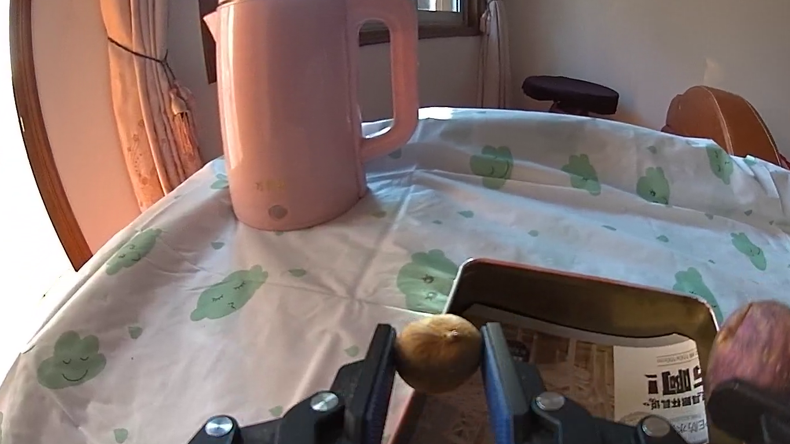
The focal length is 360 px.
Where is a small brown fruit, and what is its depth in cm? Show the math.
Location: (439, 347)
Edge pixels: (395, 353), (480, 353)
Size in pixels = 480 − 395 = 85 px
Real size ≈ 2.6 cm
Distance = focal length × real size / size in pixels = 360 × 2.6 / 85 = 11.0 cm
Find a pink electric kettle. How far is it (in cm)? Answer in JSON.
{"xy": [295, 148], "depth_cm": 26.9}
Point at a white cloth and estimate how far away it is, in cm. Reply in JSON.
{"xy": [198, 315], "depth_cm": 20.9}
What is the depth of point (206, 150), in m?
0.790
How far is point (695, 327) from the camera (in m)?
0.163
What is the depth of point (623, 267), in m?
0.252
